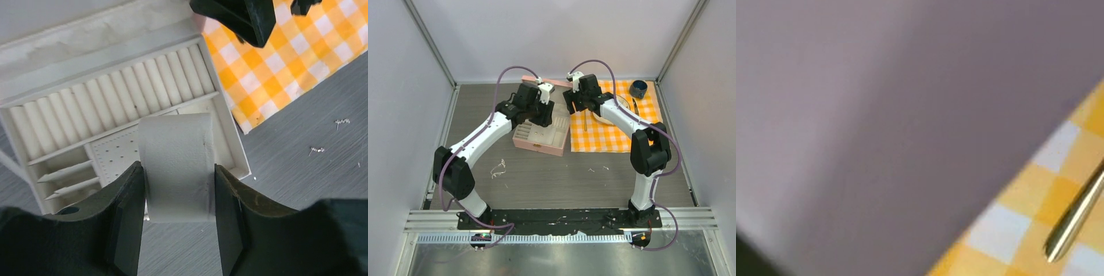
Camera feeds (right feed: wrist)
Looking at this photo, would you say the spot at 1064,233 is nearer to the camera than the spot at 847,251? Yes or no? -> No.
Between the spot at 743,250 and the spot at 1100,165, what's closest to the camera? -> spot at 743,250
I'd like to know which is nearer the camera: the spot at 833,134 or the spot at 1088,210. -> spot at 833,134
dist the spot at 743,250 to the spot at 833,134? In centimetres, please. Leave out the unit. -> 2
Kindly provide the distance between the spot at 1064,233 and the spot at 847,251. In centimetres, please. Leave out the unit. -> 20
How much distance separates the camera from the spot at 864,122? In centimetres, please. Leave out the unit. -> 8
